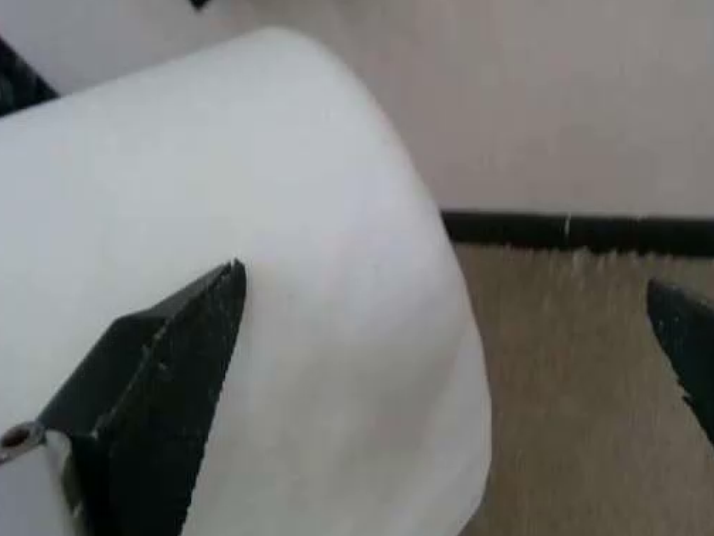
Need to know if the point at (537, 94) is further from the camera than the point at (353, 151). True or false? true
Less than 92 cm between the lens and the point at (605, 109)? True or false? true
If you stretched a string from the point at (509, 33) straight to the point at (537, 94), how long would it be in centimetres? 6.2 cm
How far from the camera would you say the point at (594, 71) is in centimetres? 38.9 cm
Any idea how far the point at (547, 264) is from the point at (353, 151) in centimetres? 50.8 cm
